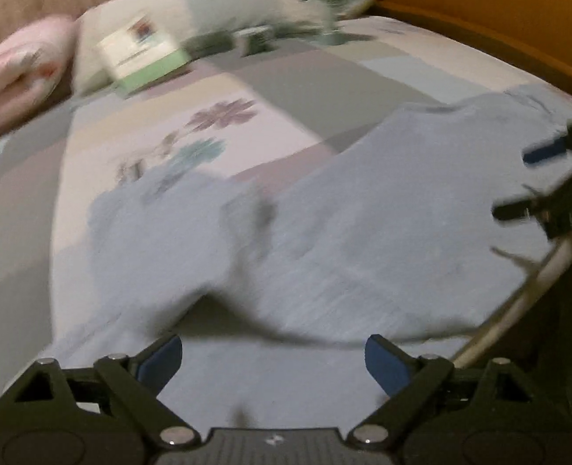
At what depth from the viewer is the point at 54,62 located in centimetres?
65.4

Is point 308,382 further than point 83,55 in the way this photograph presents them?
No

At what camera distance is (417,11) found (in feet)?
2.88

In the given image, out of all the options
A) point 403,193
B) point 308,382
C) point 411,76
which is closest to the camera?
point 308,382

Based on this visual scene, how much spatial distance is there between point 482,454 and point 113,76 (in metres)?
0.84

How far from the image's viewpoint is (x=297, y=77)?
0.56m

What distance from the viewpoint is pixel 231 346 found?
0.22 meters

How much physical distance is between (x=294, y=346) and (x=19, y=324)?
0.28 meters

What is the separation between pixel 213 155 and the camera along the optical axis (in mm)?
405

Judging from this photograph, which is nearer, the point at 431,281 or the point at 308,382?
the point at 308,382

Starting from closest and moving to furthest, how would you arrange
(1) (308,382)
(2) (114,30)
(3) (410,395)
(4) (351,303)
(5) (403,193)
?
1. (3) (410,395)
2. (1) (308,382)
3. (4) (351,303)
4. (5) (403,193)
5. (2) (114,30)

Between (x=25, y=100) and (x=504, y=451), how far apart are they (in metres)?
1.08

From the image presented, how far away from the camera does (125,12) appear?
2.167ft

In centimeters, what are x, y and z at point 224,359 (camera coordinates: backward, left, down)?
(-21.3, 4.2, 8.7)

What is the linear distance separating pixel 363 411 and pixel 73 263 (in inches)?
12.06

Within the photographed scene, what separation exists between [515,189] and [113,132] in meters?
0.60

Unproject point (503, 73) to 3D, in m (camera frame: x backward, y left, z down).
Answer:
(-0.606, -0.528, -0.401)

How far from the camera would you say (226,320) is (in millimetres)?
235

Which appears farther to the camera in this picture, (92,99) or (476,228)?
(92,99)

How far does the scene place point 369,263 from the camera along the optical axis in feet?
0.85

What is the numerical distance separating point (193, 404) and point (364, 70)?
0.61 m

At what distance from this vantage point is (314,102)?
483mm

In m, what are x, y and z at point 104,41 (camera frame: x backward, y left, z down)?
(-0.650, 0.455, -0.504)
